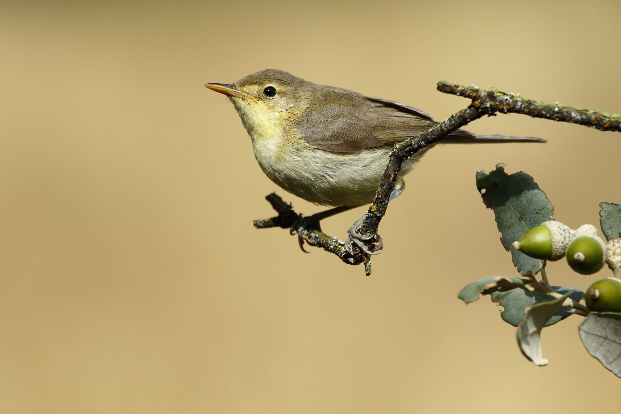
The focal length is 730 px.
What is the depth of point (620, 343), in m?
0.248
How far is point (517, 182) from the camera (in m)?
0.292
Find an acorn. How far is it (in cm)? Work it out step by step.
Pixel: (546, 241)
Edges: (513, 247), (575, 234)
Span in the image = √((575 - 513)² + (247 - 234)²) = 63 px
True span ≈ 2.2 cm
Distance = focal length × true span / span in the image = 730 × 2.2 / 63 = 25.5 cm
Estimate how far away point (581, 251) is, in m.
0.246
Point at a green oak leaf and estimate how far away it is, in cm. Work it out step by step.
Pixel: (515, 209)
Edges: (499, 164), (537, 271)
Span in the image = √((537 - 499)² + (271 - 164)²) = 114 px
True span ≈ 4.5 cm
Distance = focal length × true span / span in the image = 730 × 4.5 / 114 = 28.8 cm
